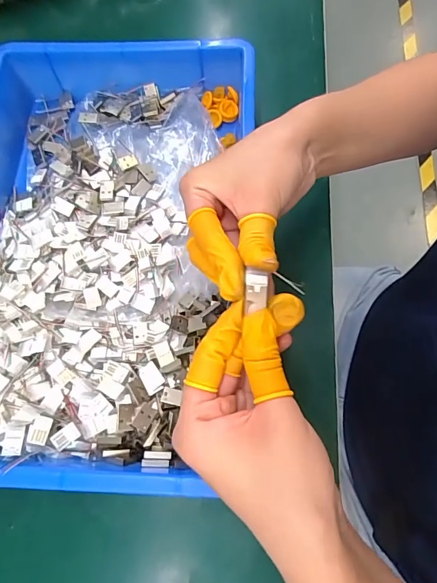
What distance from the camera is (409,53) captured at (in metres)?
1.328

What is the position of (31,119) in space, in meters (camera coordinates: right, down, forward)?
(-0.193, -0.178, 0.399)

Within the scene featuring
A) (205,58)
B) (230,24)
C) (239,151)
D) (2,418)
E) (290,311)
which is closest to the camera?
(290,311)

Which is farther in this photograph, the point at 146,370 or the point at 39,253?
the point at 39,253

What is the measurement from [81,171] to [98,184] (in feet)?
0.084

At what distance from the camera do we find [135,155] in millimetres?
377

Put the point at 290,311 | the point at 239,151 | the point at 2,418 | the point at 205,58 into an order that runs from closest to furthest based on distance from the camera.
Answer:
the point at 290,311 < the point at 239,151 < the point at 2,418 < the point at 205,58

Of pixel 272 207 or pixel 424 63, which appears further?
pixel 424 63

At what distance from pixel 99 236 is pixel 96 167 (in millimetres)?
72

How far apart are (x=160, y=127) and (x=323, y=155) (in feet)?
0.592

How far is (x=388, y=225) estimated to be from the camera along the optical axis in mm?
1206

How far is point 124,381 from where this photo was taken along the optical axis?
31.1 cm

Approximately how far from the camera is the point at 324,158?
10.59 inches

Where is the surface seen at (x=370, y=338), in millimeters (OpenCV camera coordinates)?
(148, 44, 407)

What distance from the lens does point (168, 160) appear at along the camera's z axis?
1.230ft

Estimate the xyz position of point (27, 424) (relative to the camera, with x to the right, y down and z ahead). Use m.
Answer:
(-0.131, 0.089, 0.285)

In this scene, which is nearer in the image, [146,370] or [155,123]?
[146,370]

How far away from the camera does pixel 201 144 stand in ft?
1.233

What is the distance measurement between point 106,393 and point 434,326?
232mm

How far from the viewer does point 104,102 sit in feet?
1.291

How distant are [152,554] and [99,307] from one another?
0.602 ft

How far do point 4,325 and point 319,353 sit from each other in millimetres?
248

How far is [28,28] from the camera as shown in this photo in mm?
488
